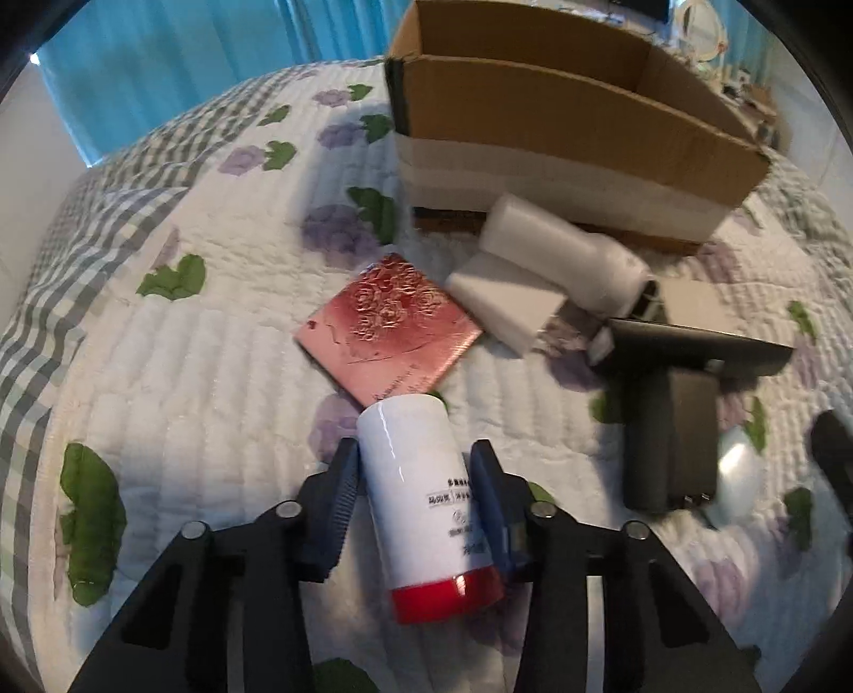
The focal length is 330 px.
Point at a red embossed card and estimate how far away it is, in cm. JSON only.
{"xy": [395, 331], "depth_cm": 15.6}
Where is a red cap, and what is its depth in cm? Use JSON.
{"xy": [446, 598], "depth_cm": 7.5}
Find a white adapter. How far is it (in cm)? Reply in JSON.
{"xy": [507, 309], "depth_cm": 15.0}
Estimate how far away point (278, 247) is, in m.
0.160
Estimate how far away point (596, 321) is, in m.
0.158
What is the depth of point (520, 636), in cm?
8.6
